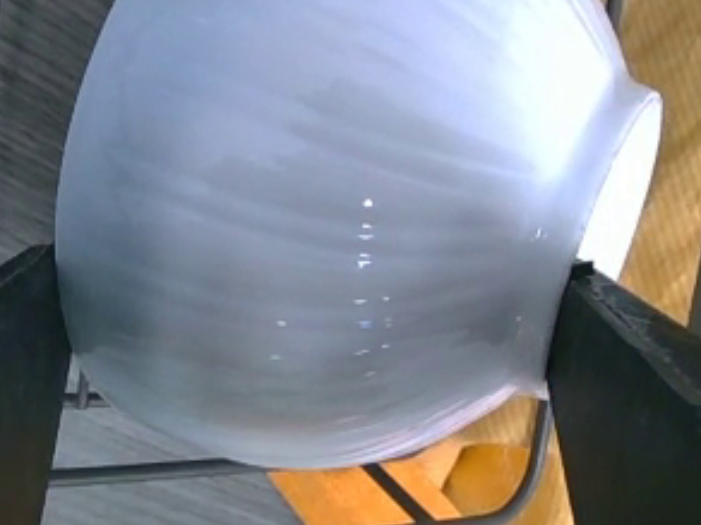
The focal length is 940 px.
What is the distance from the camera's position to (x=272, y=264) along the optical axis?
0.119 metres

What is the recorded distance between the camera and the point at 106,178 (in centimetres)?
12.4

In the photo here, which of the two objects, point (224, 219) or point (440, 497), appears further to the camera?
point (440, 497)

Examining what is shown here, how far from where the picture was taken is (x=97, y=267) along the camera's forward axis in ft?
0.418

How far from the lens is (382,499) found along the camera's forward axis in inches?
10.14

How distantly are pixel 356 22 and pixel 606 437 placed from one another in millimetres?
60

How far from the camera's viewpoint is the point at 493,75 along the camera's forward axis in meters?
0.120

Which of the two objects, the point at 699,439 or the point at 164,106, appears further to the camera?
the point at 164,106

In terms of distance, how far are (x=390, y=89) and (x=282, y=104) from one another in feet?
0.045

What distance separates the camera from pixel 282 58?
4.56 inches

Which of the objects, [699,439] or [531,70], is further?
[531,70]

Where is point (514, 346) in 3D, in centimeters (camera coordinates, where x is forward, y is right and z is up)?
(13.5, 2.3, -1.1)

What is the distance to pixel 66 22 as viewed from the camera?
0.216 m

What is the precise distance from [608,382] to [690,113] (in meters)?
0.141

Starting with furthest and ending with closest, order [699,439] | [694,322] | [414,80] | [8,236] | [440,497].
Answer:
[440,497] > [8,236] > [694,322] > [414,80] > [699,439]

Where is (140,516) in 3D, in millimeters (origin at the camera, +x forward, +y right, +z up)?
(260, -57, -68)

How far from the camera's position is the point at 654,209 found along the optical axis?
0.232 meters

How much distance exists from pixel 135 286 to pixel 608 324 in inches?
2.38

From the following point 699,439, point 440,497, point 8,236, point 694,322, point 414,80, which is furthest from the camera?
point 440,497

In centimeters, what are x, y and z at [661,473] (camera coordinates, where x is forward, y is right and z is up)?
(10.0, 3.2, -2.1)

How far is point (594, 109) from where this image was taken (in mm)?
129

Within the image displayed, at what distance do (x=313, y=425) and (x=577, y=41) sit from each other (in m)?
0.064

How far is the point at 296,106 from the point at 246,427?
4.5 centimetres
